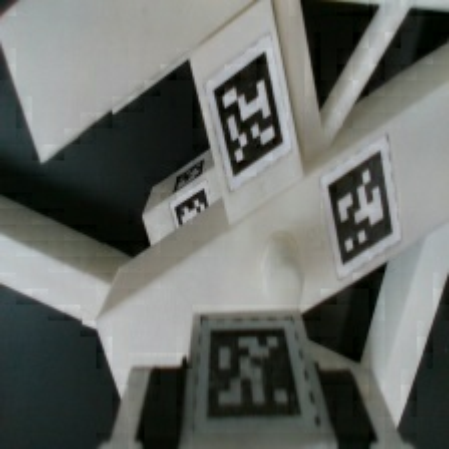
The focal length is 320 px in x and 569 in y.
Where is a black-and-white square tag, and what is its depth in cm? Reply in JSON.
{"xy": [359, 195], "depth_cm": 11.7}
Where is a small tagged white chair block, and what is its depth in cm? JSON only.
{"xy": [175, 201], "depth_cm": 18.4}
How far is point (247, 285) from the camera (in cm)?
12.3
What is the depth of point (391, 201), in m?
0.118
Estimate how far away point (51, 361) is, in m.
0.245
